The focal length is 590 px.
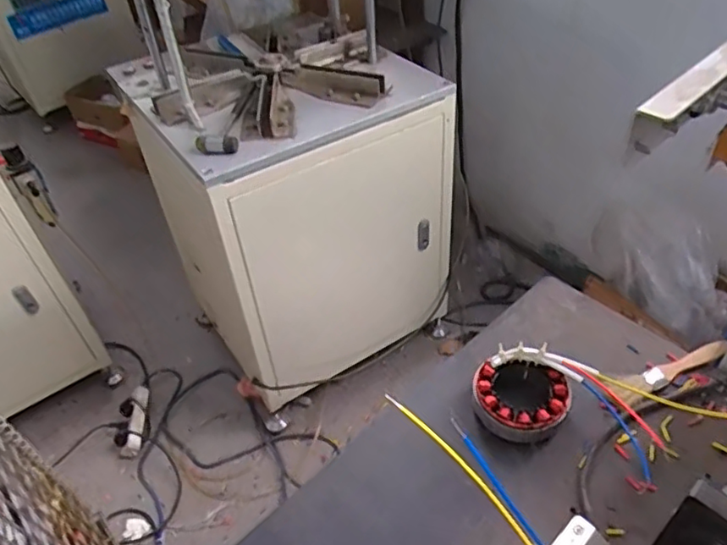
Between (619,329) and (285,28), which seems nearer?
(619,329)

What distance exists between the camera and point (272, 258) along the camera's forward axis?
1.24m

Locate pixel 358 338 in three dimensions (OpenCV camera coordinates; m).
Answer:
(-0.013, 0.166, 1.488)

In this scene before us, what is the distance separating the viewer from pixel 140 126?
4.164ft

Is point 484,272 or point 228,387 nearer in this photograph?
point 228,387

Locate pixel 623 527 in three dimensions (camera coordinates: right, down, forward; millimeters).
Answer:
(213, 209, 487)

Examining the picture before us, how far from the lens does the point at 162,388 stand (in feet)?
5.34

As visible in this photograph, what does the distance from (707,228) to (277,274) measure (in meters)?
0.88

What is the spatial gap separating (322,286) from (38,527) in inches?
28.21

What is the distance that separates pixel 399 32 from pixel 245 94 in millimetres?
613

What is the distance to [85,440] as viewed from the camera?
1485 mm

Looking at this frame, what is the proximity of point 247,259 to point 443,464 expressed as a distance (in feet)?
2.53

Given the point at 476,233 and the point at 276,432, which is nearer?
the point at 276,432

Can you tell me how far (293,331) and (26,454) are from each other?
0.59 metres

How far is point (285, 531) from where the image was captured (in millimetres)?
498

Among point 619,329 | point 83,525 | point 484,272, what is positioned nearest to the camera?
point 619,329

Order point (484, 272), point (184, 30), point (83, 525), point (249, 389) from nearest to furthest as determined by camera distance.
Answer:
point (83, 525)
point (249, 389)
point (484, 272)
point (184, 30)

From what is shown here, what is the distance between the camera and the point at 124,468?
143.5 cm

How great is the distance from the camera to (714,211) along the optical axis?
1166 millimetres

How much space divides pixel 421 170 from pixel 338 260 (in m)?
0.27

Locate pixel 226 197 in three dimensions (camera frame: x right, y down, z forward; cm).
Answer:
(-24.0, -13.1, 104.1)

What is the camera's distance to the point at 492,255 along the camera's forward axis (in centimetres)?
182.6

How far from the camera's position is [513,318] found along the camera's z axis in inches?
26.17
